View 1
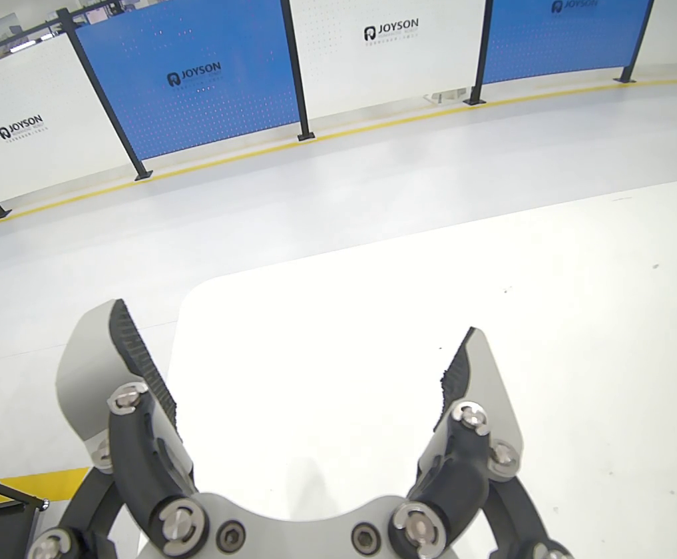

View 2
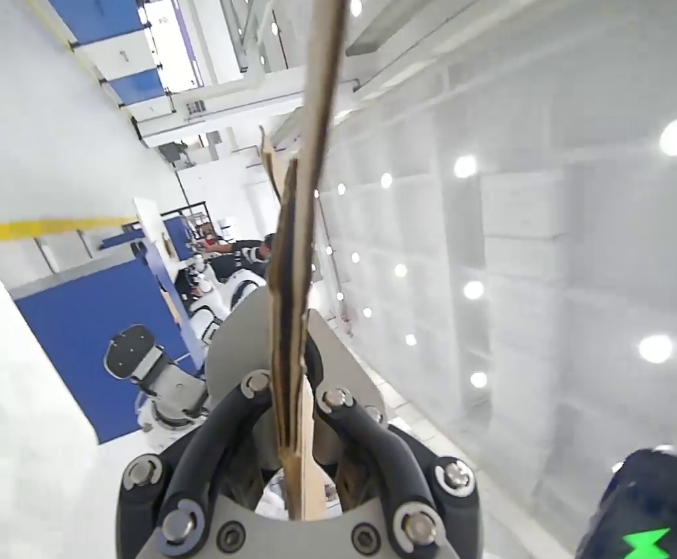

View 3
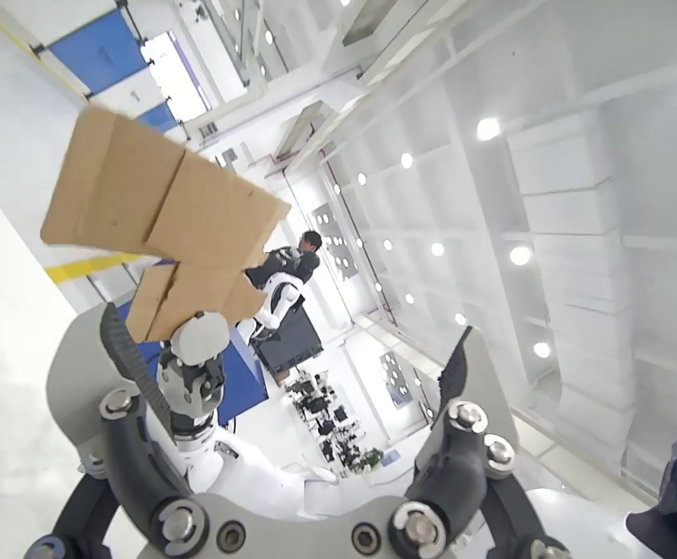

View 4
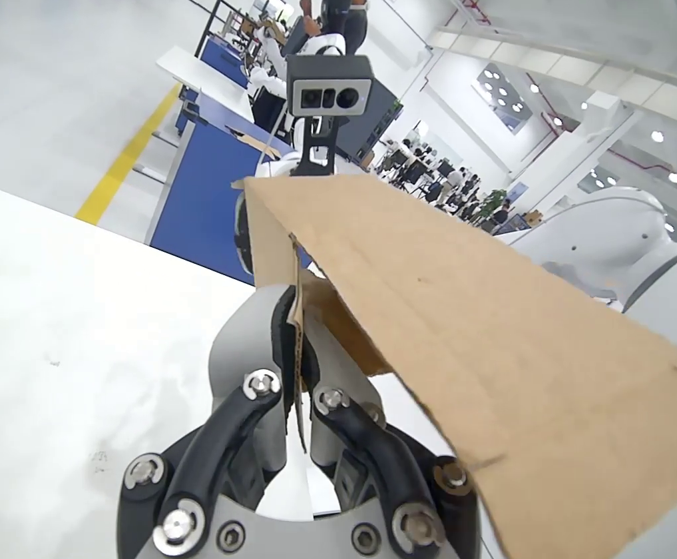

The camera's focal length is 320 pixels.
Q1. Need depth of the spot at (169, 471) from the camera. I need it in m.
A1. 0.065

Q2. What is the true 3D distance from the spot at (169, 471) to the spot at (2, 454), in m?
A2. 0.359

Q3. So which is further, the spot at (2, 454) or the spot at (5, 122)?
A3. spot at (5, 122)

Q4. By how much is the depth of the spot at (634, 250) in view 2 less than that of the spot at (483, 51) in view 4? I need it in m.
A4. 2.711

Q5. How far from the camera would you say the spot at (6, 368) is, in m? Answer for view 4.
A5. 0.292

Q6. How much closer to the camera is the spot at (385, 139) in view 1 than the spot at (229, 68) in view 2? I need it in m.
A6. 3.591

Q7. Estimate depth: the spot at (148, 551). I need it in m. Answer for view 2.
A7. 0.048

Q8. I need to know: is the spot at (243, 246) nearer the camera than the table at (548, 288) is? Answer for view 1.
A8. No

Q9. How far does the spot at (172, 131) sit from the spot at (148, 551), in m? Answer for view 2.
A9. 7.106

